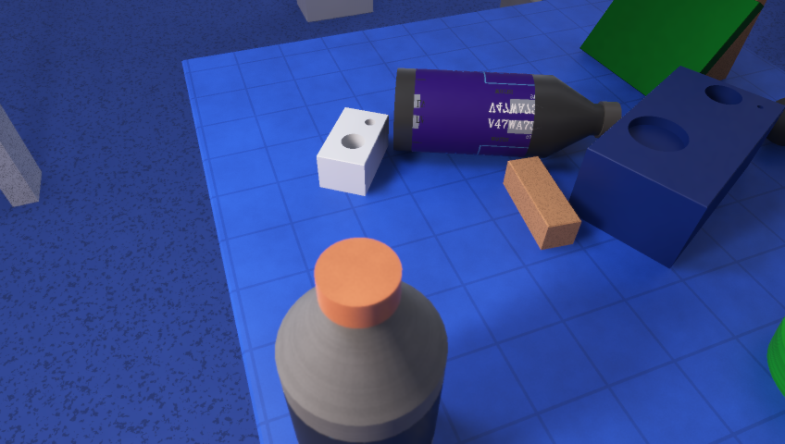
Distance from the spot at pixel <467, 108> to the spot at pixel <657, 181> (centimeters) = 14.5
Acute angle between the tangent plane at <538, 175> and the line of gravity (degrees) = 90
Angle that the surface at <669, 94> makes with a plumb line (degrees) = 90
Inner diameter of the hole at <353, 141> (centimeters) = 1.9
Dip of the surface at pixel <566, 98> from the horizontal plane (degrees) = 38
